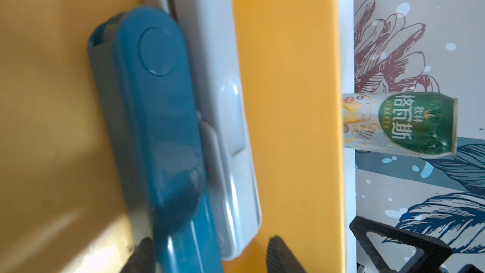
**How far is the boxed teal pliers at (153, 127) from the end effector fingertips?
a: 5.1 cm
b: 2.4 cm
c: 7.6 cm
d: 3.5 cm**
a

**distance left right from fingers to the green can at (401, 124)?
a: 19.5 cm to the right
b: 19.5 cm to the left**
a

**How much further along its pointing direction must the tool tip go to reach the level of the green can at (401, 124)?
a: 14.6 cm
b: 7.0 cm**
a

